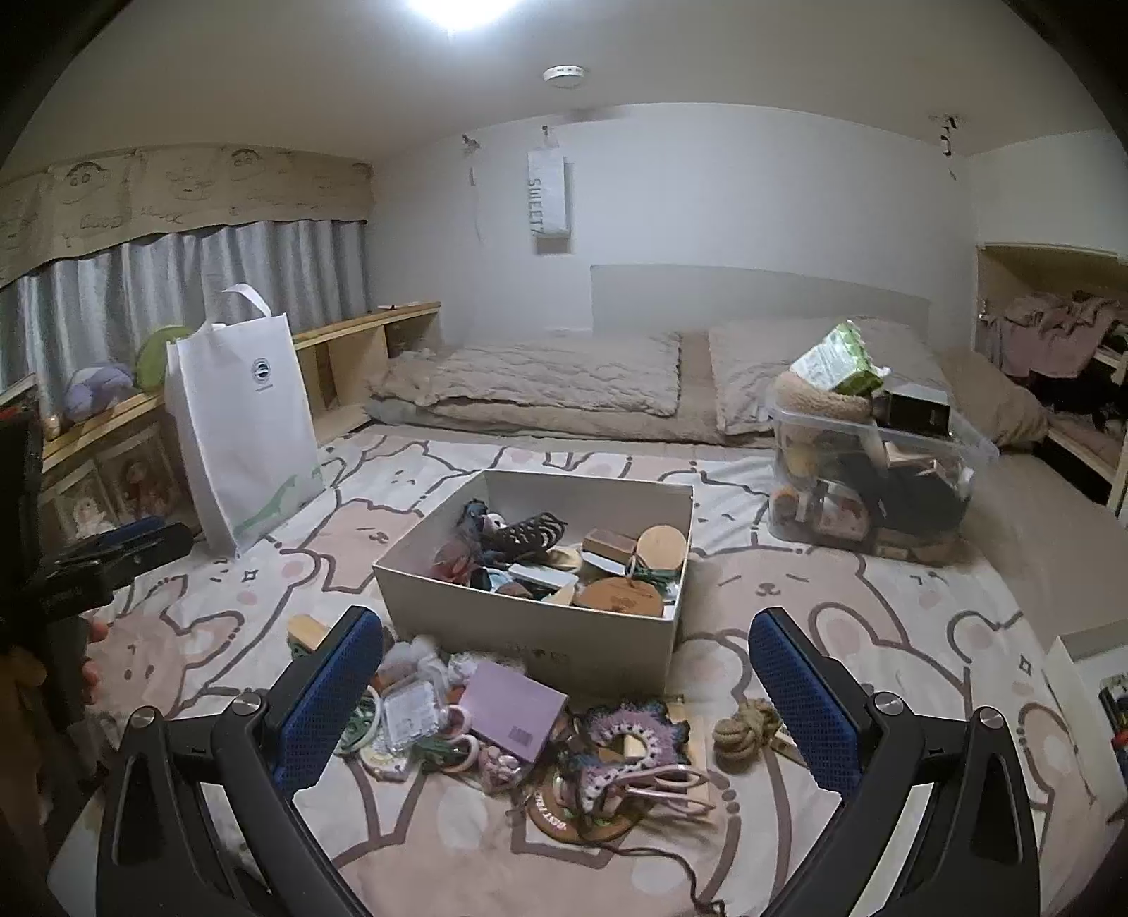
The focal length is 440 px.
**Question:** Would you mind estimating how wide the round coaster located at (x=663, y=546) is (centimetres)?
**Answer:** 6.6 centimeters

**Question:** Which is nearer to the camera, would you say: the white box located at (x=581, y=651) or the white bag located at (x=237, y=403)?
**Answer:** the white box

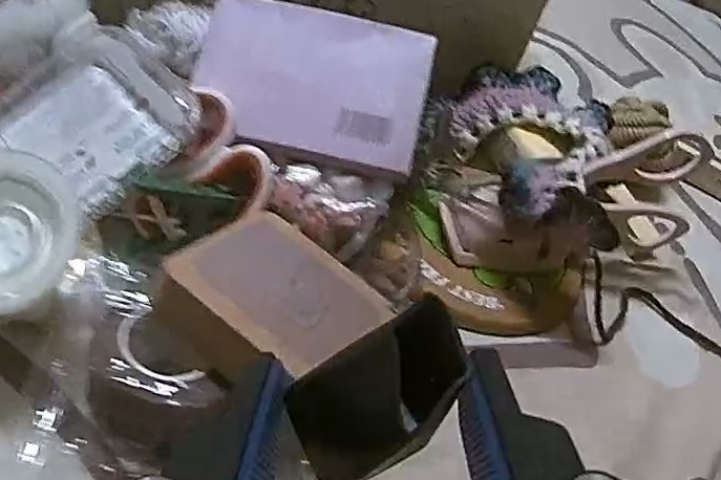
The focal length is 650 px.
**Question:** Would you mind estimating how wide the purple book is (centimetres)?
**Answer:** 9.4 centimeters

